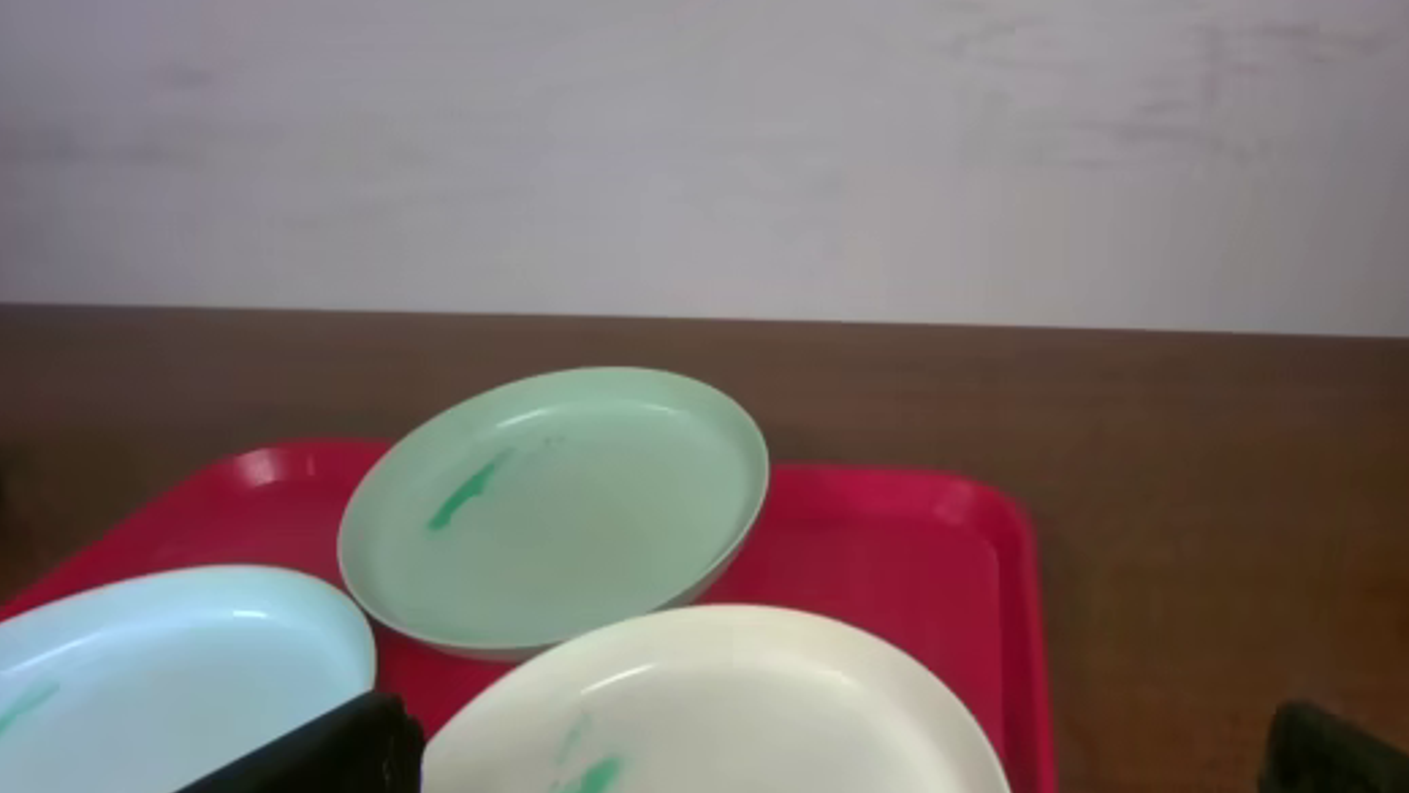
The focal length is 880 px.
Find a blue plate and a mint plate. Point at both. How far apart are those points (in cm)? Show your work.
Blue plate: at (137, 707), depth ≈ 32.3 cm
Mint plate: at (552, 509), depth ≈ 41.4 cm
Offset across the image ≈ 14.2 cm
Depth offset = 41.4 − 32.3 = 9.1 cm
Total distance = √(offset across the image² + depth offset²) = √(14.2² + 9.1²) = 16.9 cm
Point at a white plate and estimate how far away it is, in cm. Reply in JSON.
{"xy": [720, 764], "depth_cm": 29.4}
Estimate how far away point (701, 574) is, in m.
0.361
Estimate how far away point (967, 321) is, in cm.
61.2
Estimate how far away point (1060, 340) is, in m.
0.585
